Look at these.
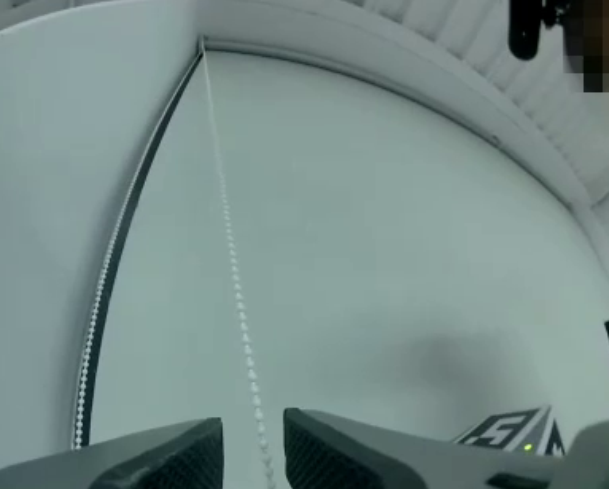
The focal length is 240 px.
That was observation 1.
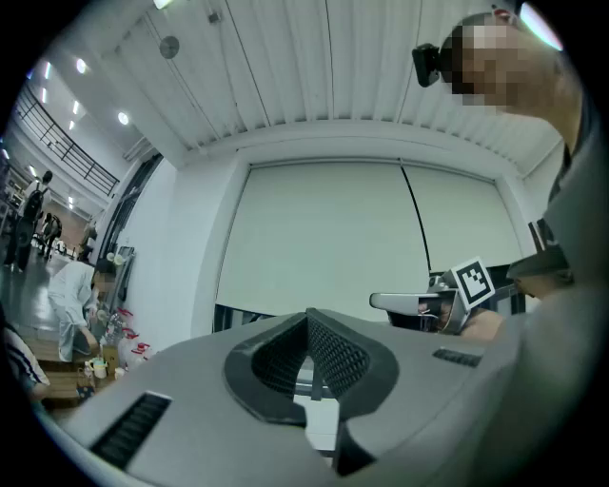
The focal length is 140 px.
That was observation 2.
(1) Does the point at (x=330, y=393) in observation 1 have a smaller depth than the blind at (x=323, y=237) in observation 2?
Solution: Yes
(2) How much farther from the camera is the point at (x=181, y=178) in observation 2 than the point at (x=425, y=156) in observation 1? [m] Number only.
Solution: 0.815
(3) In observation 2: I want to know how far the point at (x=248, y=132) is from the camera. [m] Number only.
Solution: 1.341
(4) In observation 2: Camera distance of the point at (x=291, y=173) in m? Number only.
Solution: 1.376
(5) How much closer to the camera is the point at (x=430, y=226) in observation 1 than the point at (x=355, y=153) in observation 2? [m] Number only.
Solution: 0.861
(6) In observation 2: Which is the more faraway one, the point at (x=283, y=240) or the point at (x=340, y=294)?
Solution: point at (x=283, y=240)
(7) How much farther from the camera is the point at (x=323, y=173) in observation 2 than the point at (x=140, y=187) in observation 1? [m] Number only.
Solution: 1.038
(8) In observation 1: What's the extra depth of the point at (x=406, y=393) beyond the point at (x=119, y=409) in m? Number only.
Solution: 0.097
